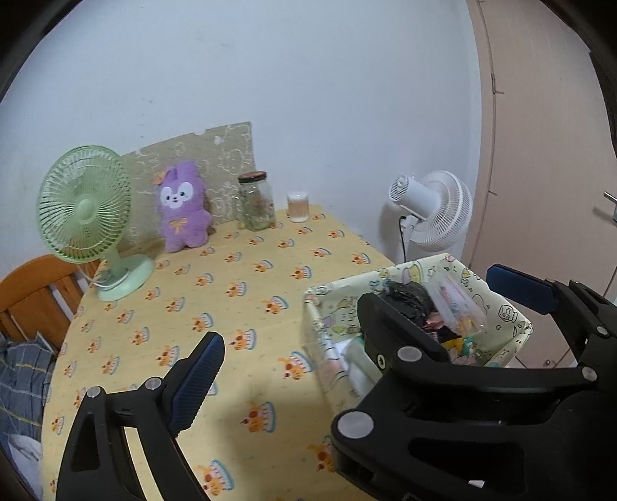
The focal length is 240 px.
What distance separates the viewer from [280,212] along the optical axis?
68.5cm

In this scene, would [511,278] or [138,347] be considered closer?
[511,278]

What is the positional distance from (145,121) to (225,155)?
0.842 feet

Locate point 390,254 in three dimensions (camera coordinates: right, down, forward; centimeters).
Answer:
(34.0, -6.4, 98.0)

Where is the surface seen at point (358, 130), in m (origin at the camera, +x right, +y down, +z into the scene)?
(0.149, -0.439, 0.651)

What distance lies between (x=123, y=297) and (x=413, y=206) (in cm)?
80.1

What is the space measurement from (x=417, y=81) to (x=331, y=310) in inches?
35.40

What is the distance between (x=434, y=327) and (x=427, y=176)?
2.355 feet

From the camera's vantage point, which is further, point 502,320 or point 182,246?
point 182,246

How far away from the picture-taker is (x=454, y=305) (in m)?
0.191

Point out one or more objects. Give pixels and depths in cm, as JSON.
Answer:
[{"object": "bin", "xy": [327, 308], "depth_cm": 23.9}]

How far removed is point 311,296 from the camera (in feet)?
0.718

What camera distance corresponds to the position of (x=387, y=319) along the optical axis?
84 mm

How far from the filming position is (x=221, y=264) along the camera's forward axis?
464 mm

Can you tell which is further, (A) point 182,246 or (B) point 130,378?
(A) point 182,246

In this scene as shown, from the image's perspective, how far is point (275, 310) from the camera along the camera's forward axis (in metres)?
0.347

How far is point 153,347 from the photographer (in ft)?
0.935

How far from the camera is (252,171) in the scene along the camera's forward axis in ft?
1.996
